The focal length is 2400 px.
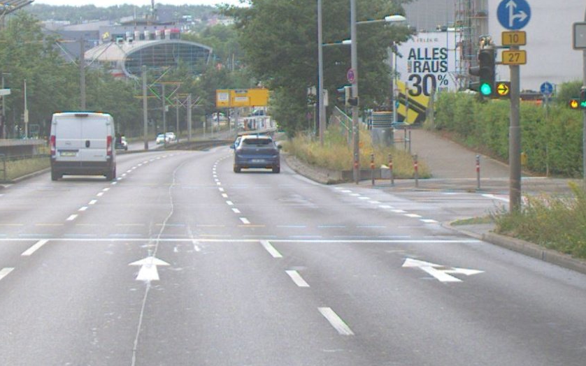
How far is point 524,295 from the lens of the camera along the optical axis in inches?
888

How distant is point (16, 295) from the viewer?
72.0ft

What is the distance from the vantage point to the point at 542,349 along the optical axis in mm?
17107

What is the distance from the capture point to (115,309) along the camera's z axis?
66.8 feet

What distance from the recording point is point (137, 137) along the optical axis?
77.4m

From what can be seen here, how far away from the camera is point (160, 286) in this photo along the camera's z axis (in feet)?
76.4

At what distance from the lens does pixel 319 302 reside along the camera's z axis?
21.5m

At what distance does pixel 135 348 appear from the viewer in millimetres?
16812
